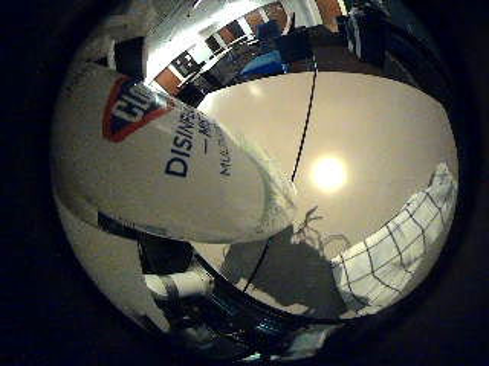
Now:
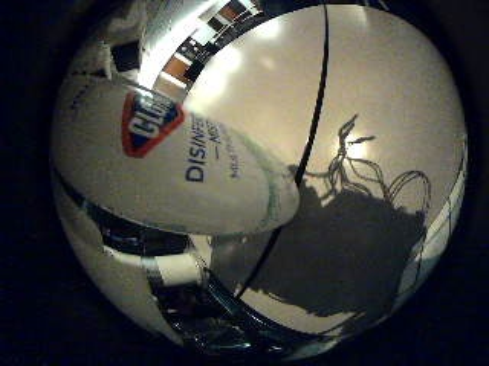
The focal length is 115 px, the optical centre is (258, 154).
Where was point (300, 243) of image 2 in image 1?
[278, 253]
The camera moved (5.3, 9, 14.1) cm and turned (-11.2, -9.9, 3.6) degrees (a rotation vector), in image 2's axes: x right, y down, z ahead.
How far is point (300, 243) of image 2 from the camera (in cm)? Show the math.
Same point in image 1: (278, 253)
Lens distortion: too large to triangulate
Depth: about 9.0 cm
